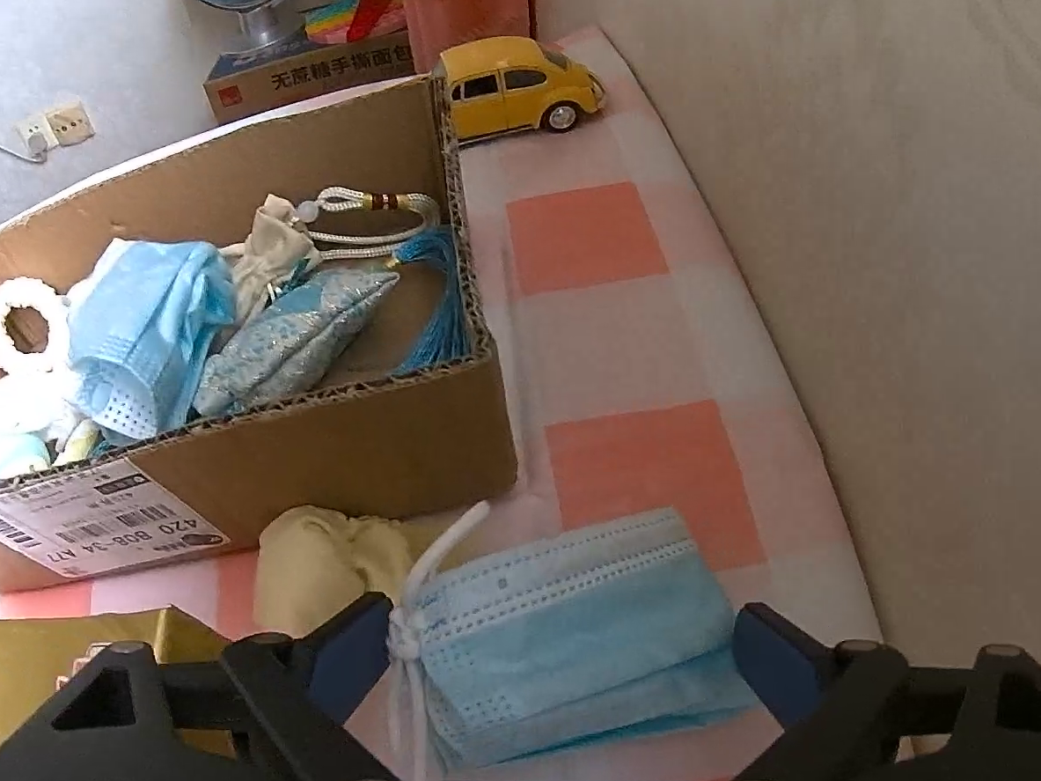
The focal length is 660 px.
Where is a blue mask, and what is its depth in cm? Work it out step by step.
Location: (590, 632)
Edges: (407, 677), (730, 606)
Apparent size = √((730 - 407)² + (677 - 606)²) = 331 px
Actual size ≈ 8.0 cm
Depth = focal length · actual size / apparent size = 660 · 8.0 / 331 = 16.0 cm
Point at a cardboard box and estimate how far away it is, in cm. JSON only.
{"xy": [370, 442], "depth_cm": 15.5}
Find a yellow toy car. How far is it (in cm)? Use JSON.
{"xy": [508, 80], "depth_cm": 26.9}
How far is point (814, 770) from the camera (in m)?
0.061
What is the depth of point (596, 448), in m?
0.205
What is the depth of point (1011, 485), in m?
0.116
